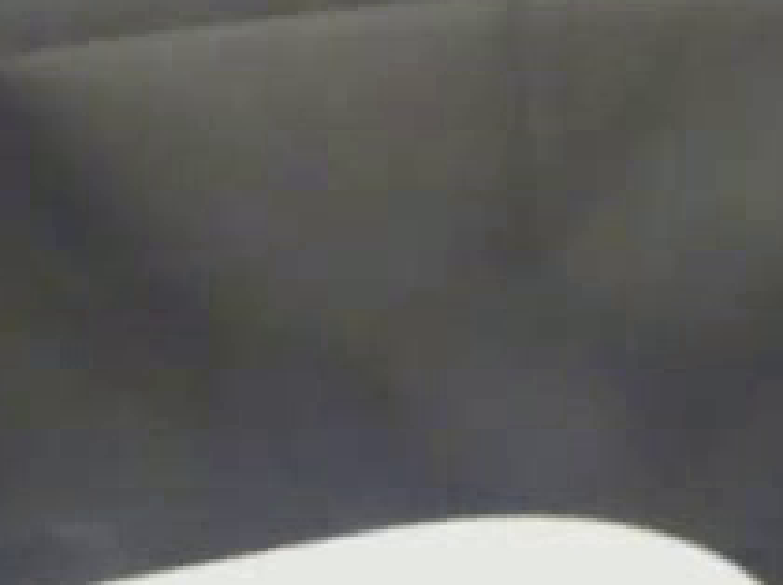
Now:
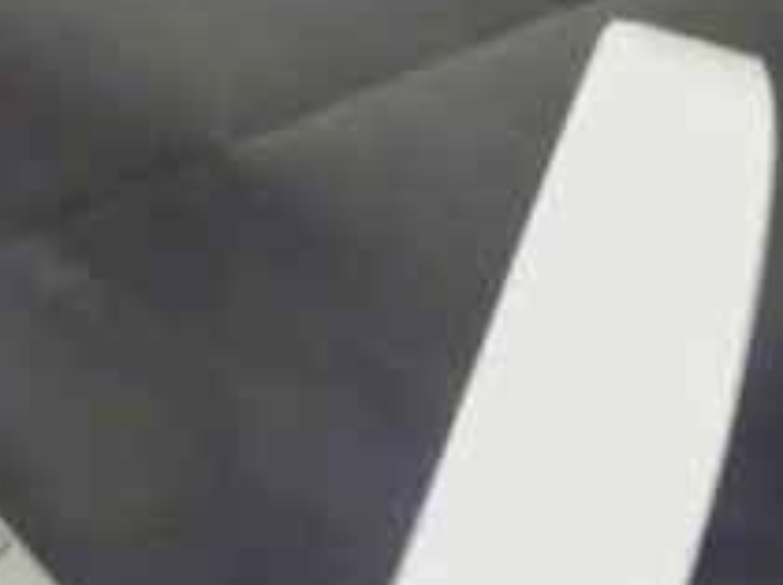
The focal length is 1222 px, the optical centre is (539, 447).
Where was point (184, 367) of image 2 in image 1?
out of view
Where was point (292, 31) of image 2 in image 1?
out of view
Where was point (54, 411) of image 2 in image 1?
out of view
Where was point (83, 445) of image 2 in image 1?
out of view
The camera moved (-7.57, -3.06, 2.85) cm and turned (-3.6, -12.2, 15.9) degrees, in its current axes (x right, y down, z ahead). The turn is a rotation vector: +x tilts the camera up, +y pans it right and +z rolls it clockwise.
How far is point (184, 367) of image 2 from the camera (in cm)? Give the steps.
Match in image 1: out of view, so can't triangulate
Estimated depth ~ 75.5 cm
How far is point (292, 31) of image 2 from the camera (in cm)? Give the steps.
Match in image 1: out of view, so can't triangulate
Estimated depth ~ 65.2 cm
